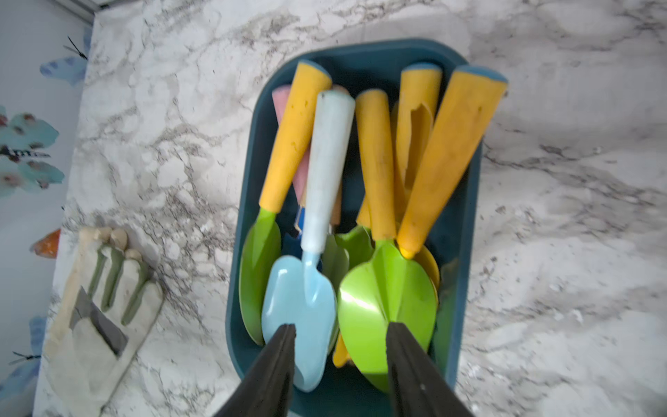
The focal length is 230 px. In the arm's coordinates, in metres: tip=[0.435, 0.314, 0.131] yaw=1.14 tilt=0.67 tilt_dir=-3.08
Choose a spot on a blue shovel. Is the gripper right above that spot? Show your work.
Blue shovel: pixel (306, 288)
Going straight down, the gripper lands at: (371, 299)
Gap right in the image ≈ -0.049 m
Gap up in the image ≈ 0.003 m
Image right, in the arm's axes = (cos(yaw), sin(yaw)) = (cos(1.14), sin(1.14)) = (0.418, 0.909)
Image up, in the arm's axes = (-sin(yaw), cos(yaw)) = (-0.909, 0.418)
Move = gap right × image right + gap up × image up = -0.049 × (0.418, 0.909) + 0.003 × (-0.909, 0.418) = (-0.023, -0.043) m
Goal = tip + move = (0.435, 0.314) + (-0.023, -0.043) = (0.412, 0.271) m
Distance to move = √((-0.023)² + (-0.043)²) = 0.049 m
Lined up (within 0.02 m)? 0.049 ≥ 0.02, so no
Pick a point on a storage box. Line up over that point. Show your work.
Storage box: pixel (361, 53)
Going straight down, the gripper lands at: (371, 299)
Gap right in the image ≈ -0.002 m
Gap up in the image ≈ 0.158 m
Image right, in the arm's axes = (cos(yaw), sin(yaw)) = (cos(1.14), sin(1.14)) = (0.418, 0.909)
Image up, in the arm's axes = (-sin(yaw), cos(yaw)) = (-0.909, 0.418)
Move = gap right × image right + gap up × image up = -0.002 × (0.418, 0.909) + 0.158 × (-0.909, 0.418) = (-0.144, 0.064) m
Goal = tip + move = (0.435, 0.314) + (-0.144, 0.064) = (0.291, 0.378) m
Distance to move = √((-0.144)² + 0.064²) = 0.158 m
Lined up before the move (within 0.02 m)? 0.158 ≥ 0.02, so no
